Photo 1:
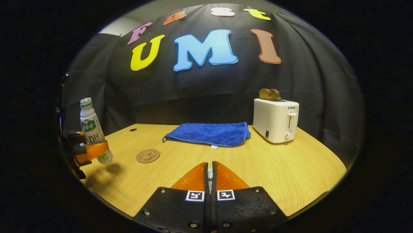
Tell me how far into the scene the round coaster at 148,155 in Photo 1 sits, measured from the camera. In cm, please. 28.5
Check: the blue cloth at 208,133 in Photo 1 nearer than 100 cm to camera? Yes.
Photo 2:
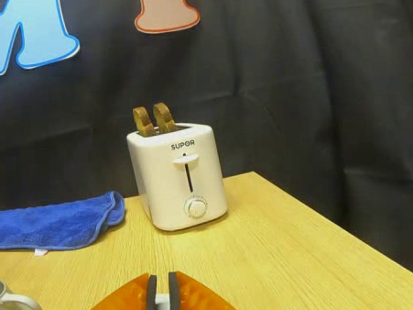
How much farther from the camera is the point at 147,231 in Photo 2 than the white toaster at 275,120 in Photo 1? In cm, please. 17.1
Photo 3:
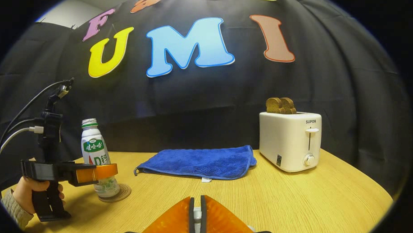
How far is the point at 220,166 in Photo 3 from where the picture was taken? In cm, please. 34.7
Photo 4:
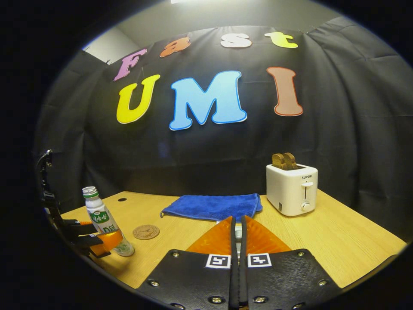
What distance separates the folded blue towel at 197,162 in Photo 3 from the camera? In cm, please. 37.7
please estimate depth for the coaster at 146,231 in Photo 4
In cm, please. 33.7
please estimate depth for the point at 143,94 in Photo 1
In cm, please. 60.8
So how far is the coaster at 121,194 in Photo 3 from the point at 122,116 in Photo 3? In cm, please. 46.5
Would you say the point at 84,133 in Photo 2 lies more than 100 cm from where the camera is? No.
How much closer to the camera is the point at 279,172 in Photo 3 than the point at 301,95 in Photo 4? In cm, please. 19.7
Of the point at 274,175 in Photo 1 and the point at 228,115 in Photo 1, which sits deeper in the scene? point at 228,115 in Photo 1
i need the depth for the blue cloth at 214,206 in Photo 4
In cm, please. 44.8
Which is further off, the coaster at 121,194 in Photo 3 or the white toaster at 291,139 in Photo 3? white toaster
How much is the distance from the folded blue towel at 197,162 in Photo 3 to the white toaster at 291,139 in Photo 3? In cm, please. 25.8
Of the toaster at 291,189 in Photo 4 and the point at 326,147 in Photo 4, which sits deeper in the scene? point at 326,147 in Photo 4
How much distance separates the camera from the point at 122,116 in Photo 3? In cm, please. 60.1
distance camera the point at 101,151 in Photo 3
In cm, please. 21.9
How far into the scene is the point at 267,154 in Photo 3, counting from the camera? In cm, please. 41.8
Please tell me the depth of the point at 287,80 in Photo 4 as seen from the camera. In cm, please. 51.8
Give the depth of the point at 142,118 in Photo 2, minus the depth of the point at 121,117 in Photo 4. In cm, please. -21.6
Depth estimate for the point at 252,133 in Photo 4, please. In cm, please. 57.2
